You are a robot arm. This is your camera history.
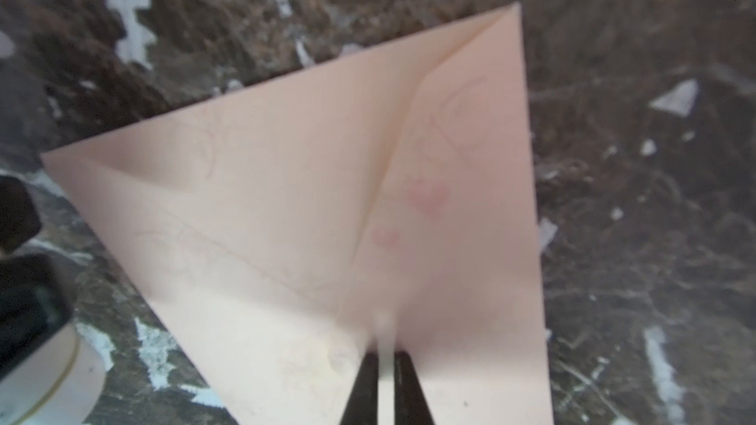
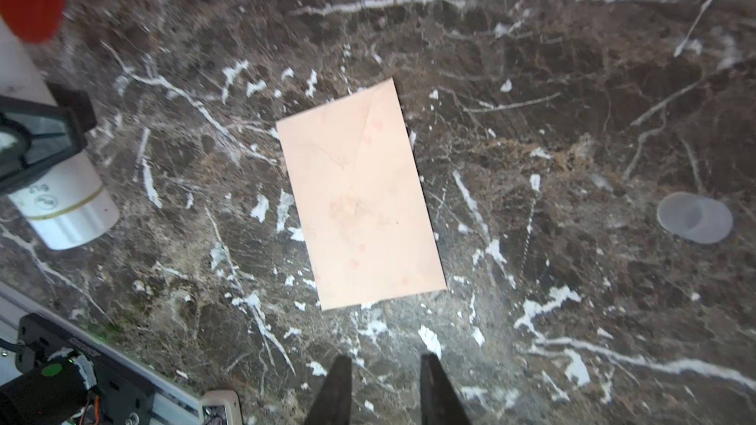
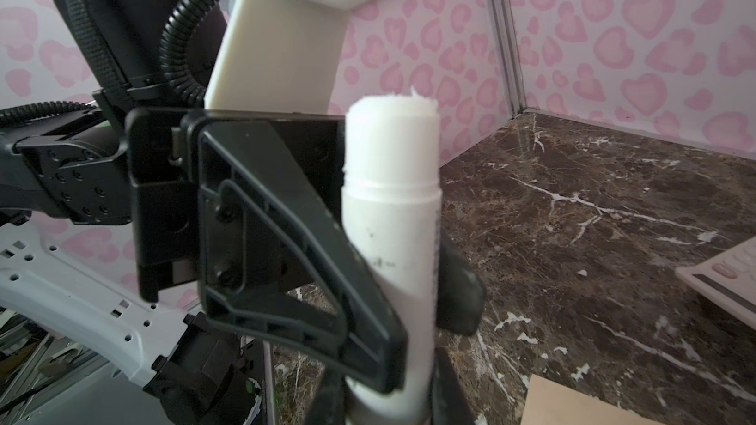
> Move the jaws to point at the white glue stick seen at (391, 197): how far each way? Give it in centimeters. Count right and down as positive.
(0.3, -5.2)
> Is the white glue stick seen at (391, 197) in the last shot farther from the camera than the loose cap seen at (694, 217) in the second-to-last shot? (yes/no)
No
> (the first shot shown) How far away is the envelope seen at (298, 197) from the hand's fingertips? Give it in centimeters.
5.2
